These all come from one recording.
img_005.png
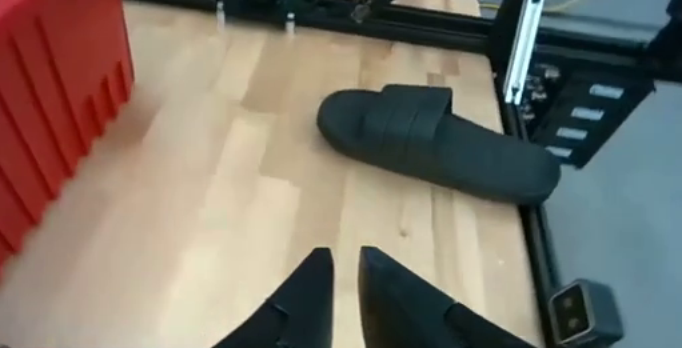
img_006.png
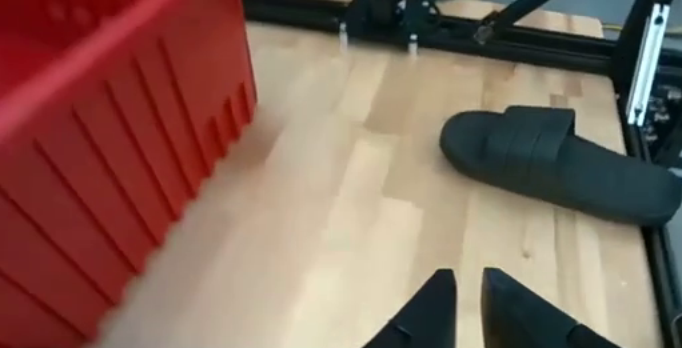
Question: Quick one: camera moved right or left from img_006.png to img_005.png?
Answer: Right.

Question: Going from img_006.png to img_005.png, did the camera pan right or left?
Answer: Right.

